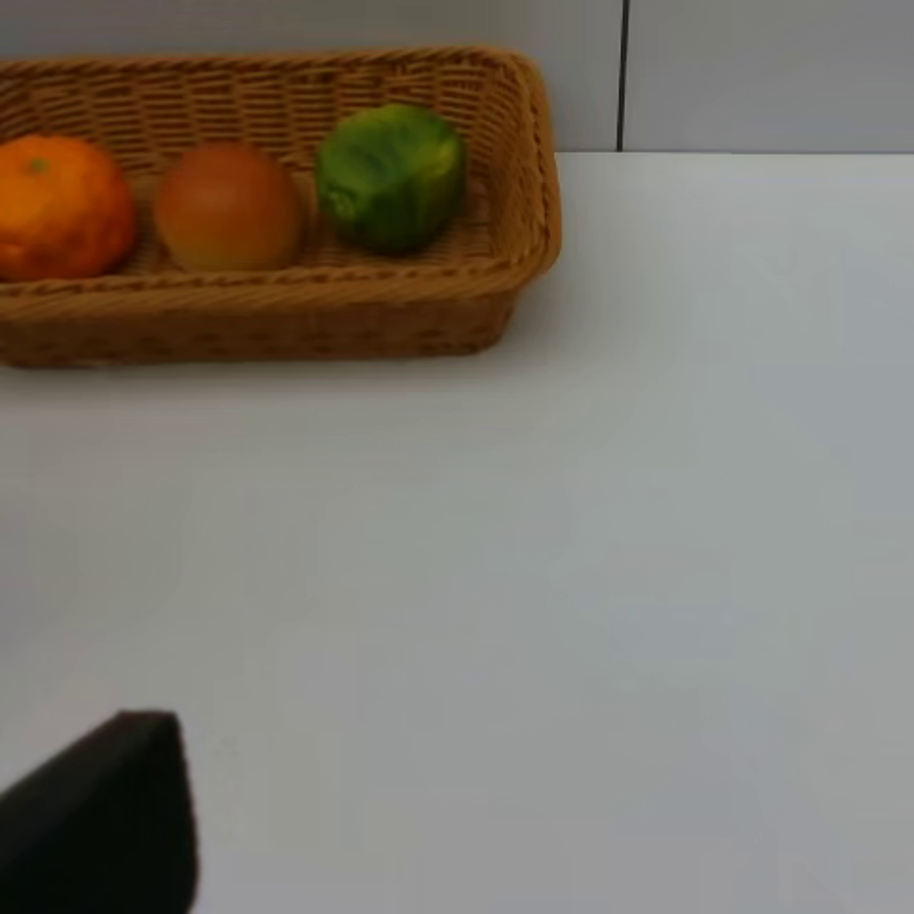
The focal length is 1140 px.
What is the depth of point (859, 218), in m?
0.614
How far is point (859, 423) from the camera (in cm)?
51.3
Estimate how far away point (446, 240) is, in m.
0.567
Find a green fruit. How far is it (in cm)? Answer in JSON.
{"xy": [391, 162], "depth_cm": 51.5}
